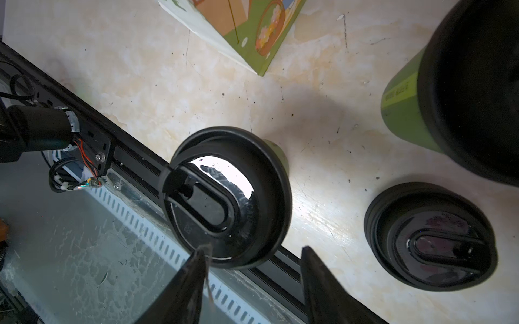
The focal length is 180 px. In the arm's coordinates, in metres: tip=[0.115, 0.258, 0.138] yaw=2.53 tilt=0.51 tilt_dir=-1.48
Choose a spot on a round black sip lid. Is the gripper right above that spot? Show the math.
Round black sip lid: at (429, 234)
Where the gripper would land: (253, 250)
Offset right in the image: about 0.124 m
Offset up in the image: about -0.018 m (measured parallel to the ground, though from here the point appears above the landing spot)
Image right, in the arm's axes = (cos(yaw), sin(yaw)) = (cos(2.53), sin(2.53)) = (-0.819, 0.574)
Image up, in the arm's axes = (-sin(yaw), cos(yaw)) = (-0.574, -0.819)
Move = offset right * image right + offset up * image up = 0.124 * (-0.819, 0.574) + (-0.018) * (-0.574, -0.819) = (-0.091, 0.086) m
Goal = tip + move = (0.115, 0.258) + (-0.091, 0.086) = (0.024, 0.344) m
Length of the move = sqrt((-0.091)^2 + 0.086^2) = 0.125 m
Lined up (within 0.02 m)? 0.125 >= 0.02, so no
